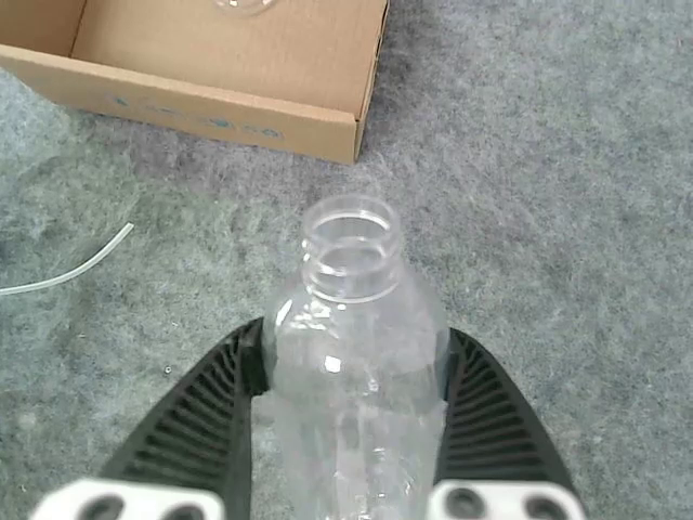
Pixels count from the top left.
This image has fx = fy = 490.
> For this image, is the camera closer to point [199, 186] or not, when compared with point [16, 63]? Answer yes or no.
no
> Give me the range from the camera to point [507, 195]. (Unit: centimeters)
about 25.5 cm
> What is the depth value of point [577, 160] in centimeters?
about 26.1 cm
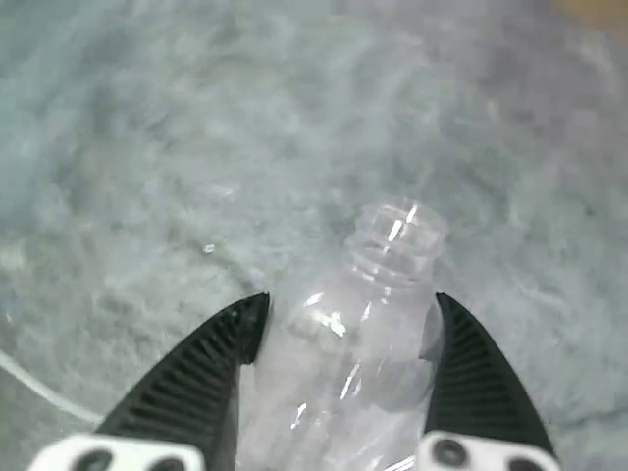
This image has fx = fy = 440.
> For this image, is the camera closer to point [125, 276] or not, when compared with point [523, 17]? Answer yes or no.
no
> Give me the range from the camera to point [57, 429]. (Unit: centimeters)
about 18.4 cm
> What is the depth value of point [366, 151] in centimeters?
about 14.2 cm
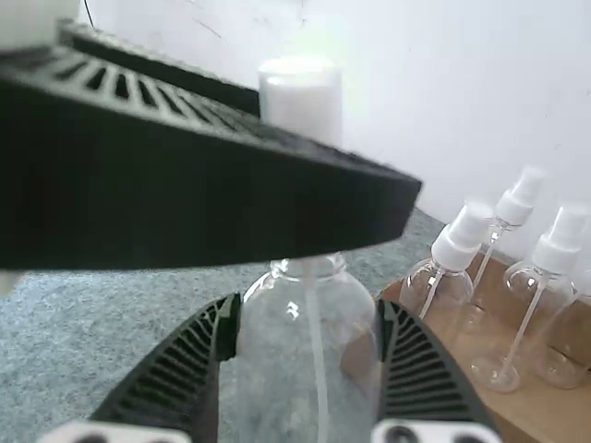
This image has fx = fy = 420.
> For this image, is the camera closer to point [349, 402] or not, when compared with point [515, 403]? Answer yes or no.
yes
> Give me the range from the camera to point [55, 163]. (Unit: centimeters)
about 5.4 cm
> What is the depth value of point [367, 33] in centimeters?
about 51.9 cm
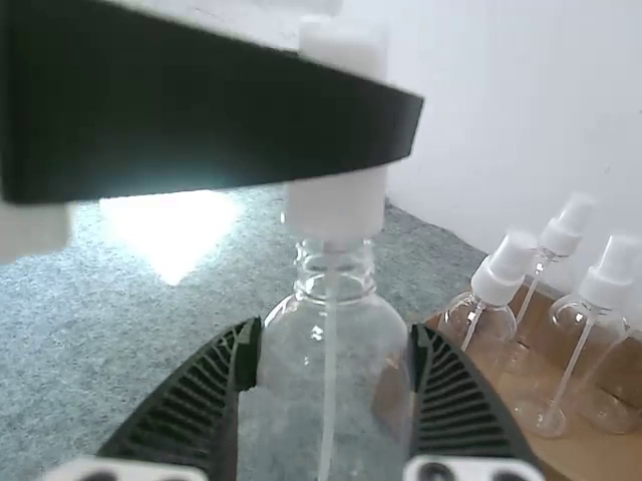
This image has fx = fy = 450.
> For this image, is the camera closer to point [461, 80] or not, when compared with the bottle located at [326, 350]? Answer yes or no.
no
> Give me the range from the camera to point [497, 269]. (Unit: centimeters)
about 22.7 cm
> What is the depth value of point [442, 107] in centimeters?
about 50.6 cm
